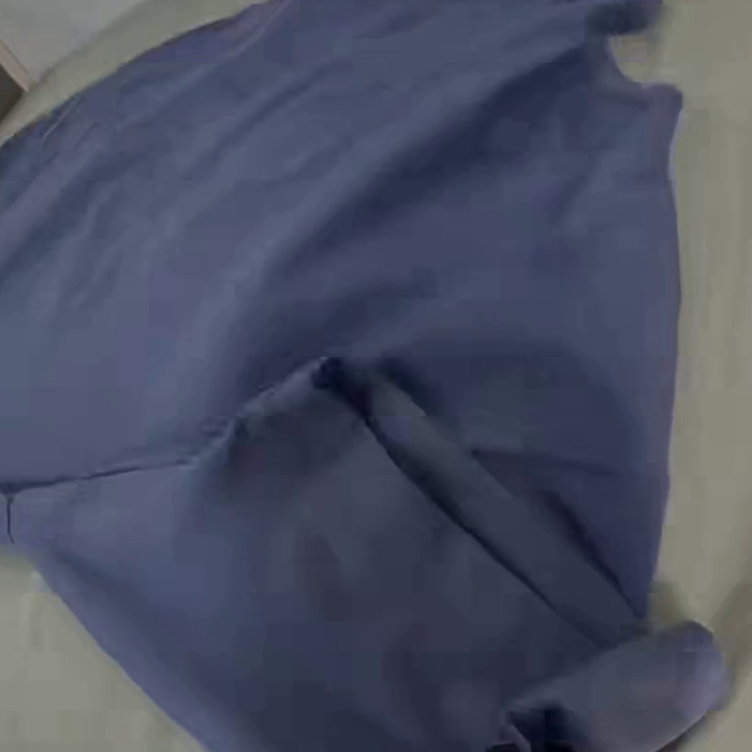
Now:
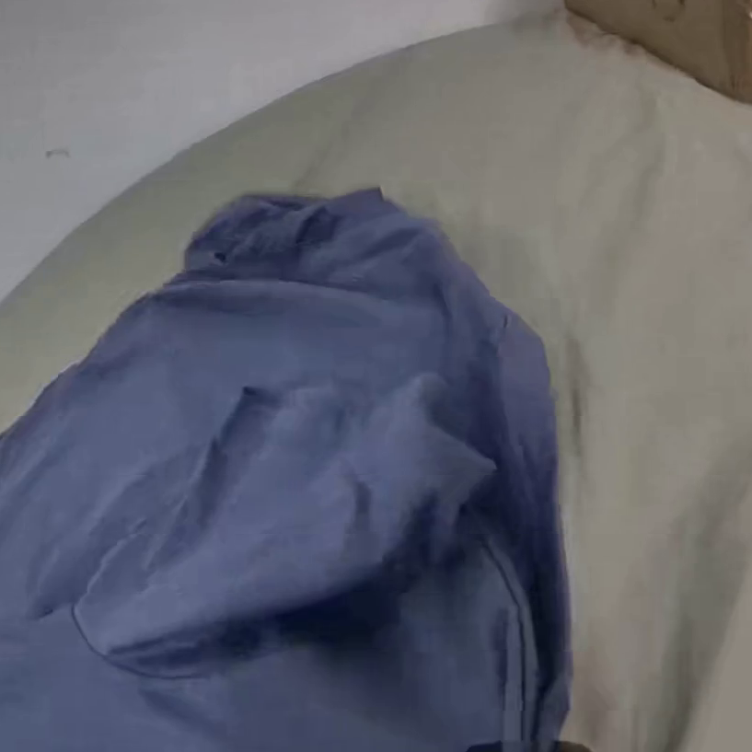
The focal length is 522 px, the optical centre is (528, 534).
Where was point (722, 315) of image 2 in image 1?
out of view
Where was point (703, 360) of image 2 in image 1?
out of view
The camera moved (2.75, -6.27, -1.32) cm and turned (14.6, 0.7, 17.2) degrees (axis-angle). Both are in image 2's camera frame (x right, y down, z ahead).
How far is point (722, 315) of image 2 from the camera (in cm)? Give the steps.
In image 1: out of view, so can't triangulate
Depth by eye: about 21.9 cm
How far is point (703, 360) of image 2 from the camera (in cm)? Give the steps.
In image 1: out of view, so can't triangulate
Depth by eye: about 21.0 cm
